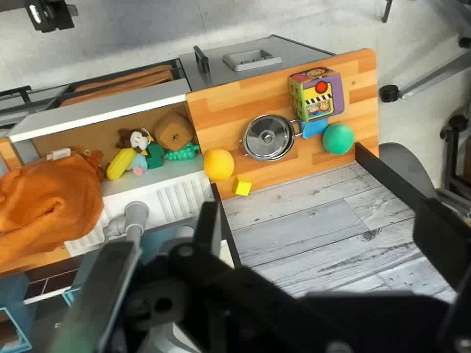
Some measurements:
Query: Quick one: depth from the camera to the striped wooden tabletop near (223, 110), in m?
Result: 0.70 m
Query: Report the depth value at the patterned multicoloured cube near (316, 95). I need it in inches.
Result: 27 in
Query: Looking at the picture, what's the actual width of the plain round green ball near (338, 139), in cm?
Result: 7 cm
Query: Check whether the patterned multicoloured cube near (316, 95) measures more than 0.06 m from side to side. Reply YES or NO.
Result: YES
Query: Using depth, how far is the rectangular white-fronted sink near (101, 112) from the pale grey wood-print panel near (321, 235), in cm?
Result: 47 cm
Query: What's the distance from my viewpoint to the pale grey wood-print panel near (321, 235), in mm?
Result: 655 mm
